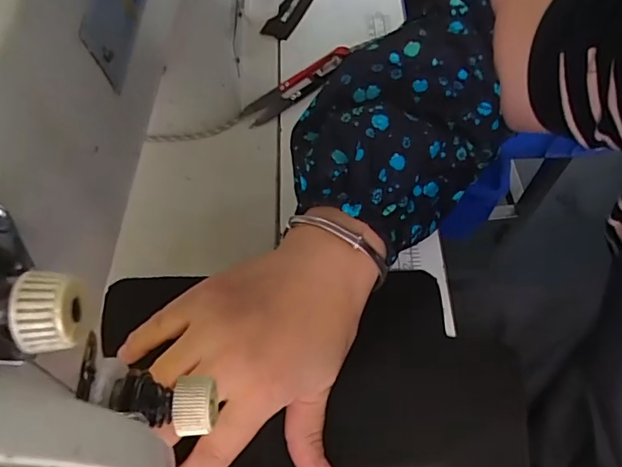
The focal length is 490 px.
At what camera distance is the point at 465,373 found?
29.2 centimetres

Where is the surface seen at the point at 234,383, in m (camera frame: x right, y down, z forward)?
(-0.037, 0.074, 0.237)

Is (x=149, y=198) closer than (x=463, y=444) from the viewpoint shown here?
No

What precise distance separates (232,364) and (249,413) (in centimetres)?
2.6

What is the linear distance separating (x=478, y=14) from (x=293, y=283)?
218 mm

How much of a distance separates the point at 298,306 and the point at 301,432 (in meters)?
0.068

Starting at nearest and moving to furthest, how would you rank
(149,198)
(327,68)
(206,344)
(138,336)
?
(206,344)
(138,336)
(149,198)
(327,68)

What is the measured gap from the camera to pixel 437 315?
0.313 m

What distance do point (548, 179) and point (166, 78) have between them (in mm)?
901

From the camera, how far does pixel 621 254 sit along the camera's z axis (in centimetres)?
31.3

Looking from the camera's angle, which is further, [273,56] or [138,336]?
[273,56]

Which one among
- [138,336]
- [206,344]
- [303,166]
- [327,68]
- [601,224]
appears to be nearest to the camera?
[206,344]

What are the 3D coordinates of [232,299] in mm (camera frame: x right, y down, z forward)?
(-40, 35, 255)

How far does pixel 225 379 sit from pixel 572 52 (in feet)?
0.873

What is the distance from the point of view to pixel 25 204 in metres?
0.120

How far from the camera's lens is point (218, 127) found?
0.389 m

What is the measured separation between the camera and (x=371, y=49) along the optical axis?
324 mm

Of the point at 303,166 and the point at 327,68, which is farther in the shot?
the point at 327,68

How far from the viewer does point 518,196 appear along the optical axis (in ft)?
3.427

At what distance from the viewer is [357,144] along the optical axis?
29.2 cm

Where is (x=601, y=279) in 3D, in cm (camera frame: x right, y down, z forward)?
(30.1, 4.9, 50.0)

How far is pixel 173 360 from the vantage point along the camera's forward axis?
9.99 inches

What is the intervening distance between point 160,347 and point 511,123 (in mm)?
280
